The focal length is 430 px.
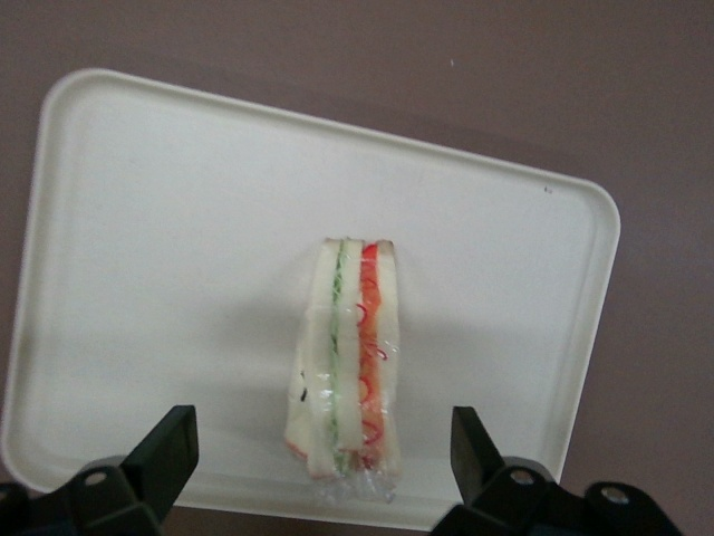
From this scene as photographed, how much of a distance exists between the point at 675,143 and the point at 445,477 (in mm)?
296

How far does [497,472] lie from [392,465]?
14.9 cm

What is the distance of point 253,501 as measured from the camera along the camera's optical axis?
297 mm

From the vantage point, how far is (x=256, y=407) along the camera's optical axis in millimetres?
292

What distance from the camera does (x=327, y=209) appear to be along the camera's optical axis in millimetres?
285

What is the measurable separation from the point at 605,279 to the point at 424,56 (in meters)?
0.203

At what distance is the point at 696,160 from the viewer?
1.040ft

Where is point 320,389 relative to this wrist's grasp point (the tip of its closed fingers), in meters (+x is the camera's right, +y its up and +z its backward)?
(-0.010, -0.012, -0.078)

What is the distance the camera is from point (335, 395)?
0.789 feet

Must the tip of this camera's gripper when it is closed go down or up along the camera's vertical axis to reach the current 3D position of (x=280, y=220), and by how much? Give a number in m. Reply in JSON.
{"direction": "up", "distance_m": 0.087}

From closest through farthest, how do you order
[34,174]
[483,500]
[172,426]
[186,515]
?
1. [483,500]
2. [172,426]
3. [34,174]
4. [186,515]

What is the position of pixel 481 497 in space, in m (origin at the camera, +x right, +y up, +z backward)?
(0.027, -0.050, -0.097)

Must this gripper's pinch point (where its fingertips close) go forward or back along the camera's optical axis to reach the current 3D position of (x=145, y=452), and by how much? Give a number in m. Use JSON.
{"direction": "back", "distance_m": 0.047}

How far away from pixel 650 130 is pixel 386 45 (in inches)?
7.87

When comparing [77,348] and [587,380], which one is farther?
[587,380]

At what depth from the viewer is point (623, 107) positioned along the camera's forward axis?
30.6 centimetres

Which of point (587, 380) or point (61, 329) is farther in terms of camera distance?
point (587, 380)

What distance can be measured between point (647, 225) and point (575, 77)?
12.0cm

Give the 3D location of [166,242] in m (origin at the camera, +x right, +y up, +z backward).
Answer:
(-0.123, 0.020, -0.274)

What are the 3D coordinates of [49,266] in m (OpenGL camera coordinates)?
(-0.192, 0.005, -0.266)

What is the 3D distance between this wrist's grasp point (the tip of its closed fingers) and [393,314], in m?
0.107

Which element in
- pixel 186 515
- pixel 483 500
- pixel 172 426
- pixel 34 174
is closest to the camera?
pixel 483 500

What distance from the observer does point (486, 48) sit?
0.289 m

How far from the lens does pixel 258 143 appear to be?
0.275 m

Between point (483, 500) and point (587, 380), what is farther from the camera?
point (587, 380)

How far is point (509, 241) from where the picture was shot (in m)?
0.304

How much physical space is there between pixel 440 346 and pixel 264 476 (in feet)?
0.495
